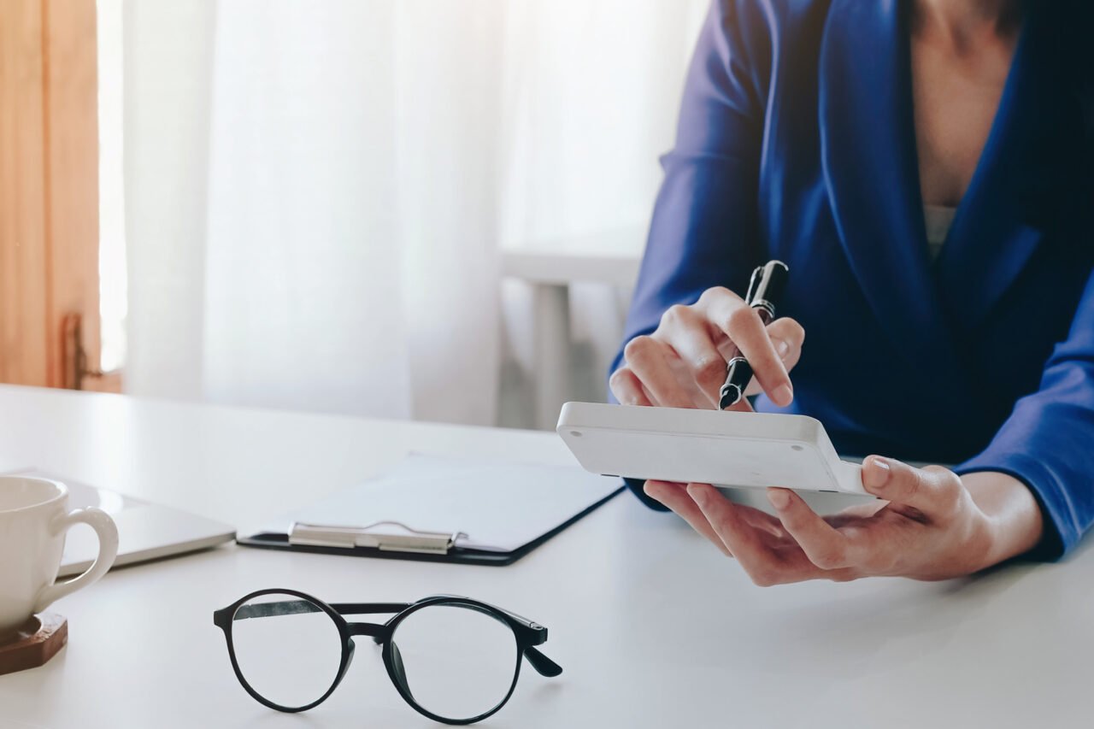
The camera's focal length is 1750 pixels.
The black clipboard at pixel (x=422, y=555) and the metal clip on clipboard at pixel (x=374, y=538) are 1.4 in apart.
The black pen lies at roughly 48.7 in from the camera.
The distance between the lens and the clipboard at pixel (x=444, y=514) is 49.3 in.
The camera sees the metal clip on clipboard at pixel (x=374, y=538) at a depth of 46.8 in.
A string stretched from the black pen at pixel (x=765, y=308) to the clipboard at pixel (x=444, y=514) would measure 10.7 in.
